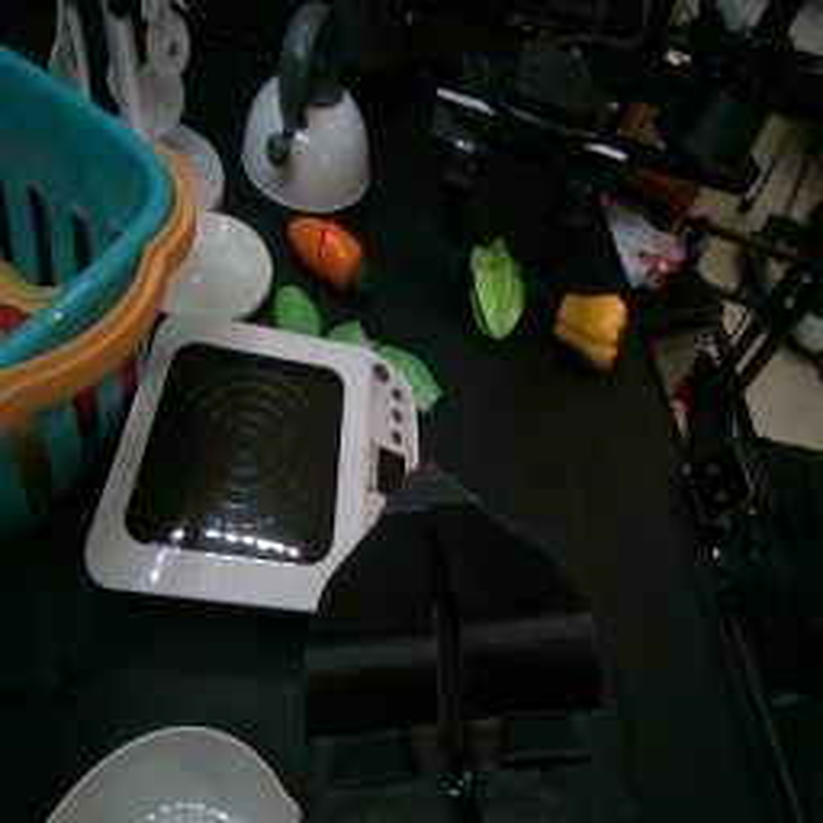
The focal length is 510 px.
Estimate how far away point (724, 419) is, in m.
1.35
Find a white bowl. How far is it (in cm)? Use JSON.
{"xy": [162, 776], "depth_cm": 21.5}
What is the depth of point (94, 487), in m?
0.29
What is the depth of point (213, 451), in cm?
28.8
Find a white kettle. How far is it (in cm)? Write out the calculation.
Position in the image: (316, 114)
Opposite edges: (252, 106), (355, 106)
Size in the image = 355 − 252 = 103 px
Real size ≈ 9.0 cm
Depth = focal length × real size / size in the image = 510 × 9.0 / 103 = 44.6 cm
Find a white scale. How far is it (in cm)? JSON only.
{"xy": [242, 454], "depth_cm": 29.1}
